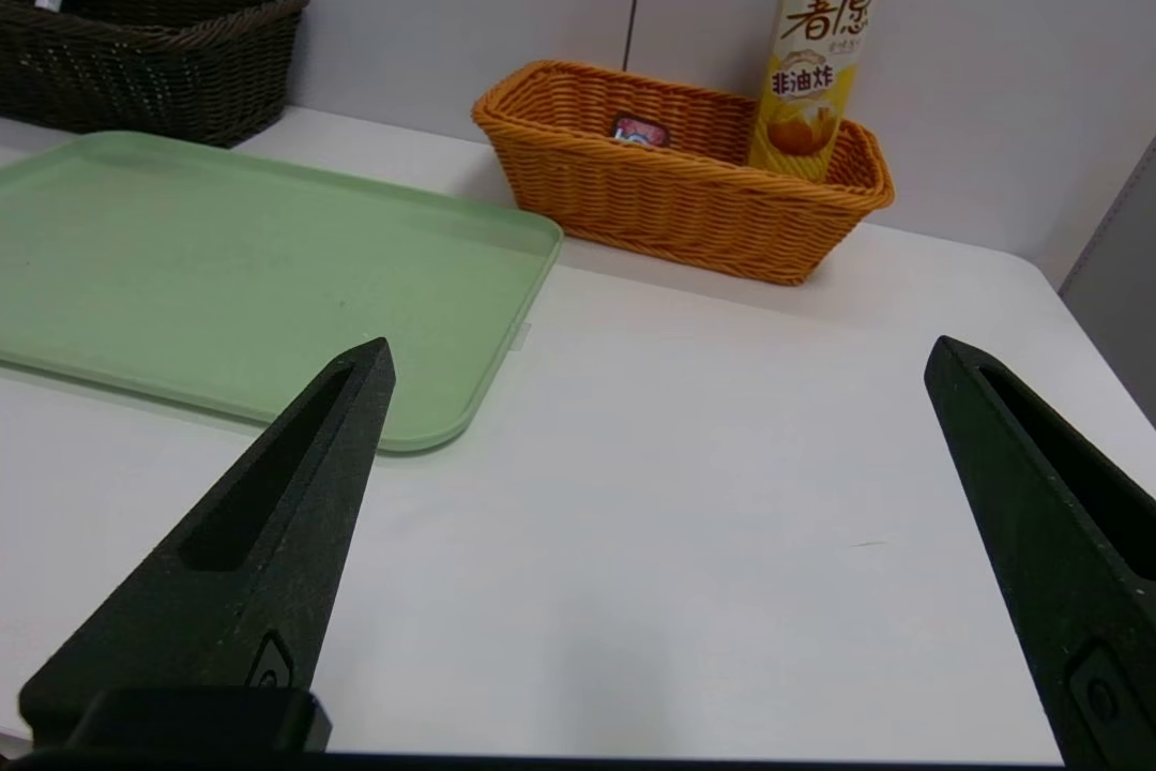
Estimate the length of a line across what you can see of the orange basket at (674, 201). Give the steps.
Physical size ~ 25.9 cm
Edges: (482, 128), (866, 215)
Size in pixels = sqrt((866 - 482)**2 + (215 - 128)**2) = 394 px
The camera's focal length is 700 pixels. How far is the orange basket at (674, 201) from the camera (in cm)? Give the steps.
Depth = focal length * physical size / size in pixels = 700 * 25.9 / 394 = 46.0 cm
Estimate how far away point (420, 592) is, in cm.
27.0
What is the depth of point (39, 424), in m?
0.312
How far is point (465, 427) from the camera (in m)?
0.348
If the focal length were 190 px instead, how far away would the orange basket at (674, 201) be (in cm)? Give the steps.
Depth = focal length * physical size / size in pixels = 190 * 25.9 / 394 = 12.5 cm
